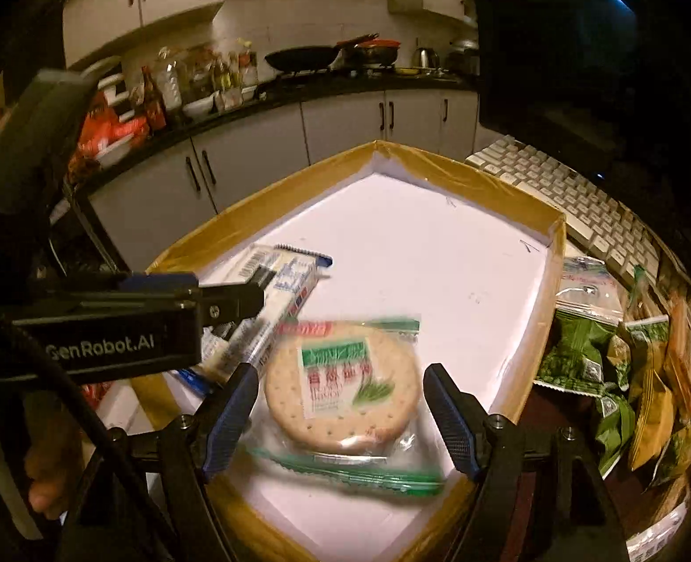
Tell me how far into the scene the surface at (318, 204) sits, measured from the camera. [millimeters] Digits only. 254
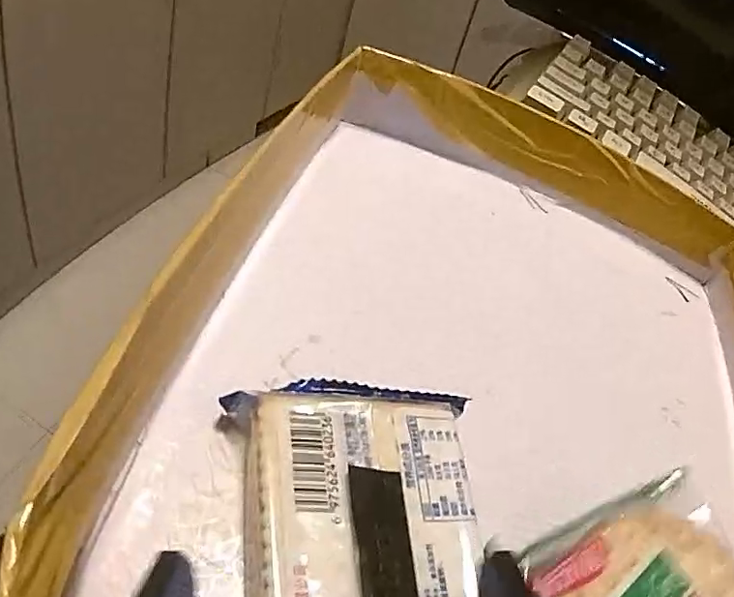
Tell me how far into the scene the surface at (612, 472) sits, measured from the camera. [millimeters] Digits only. 182
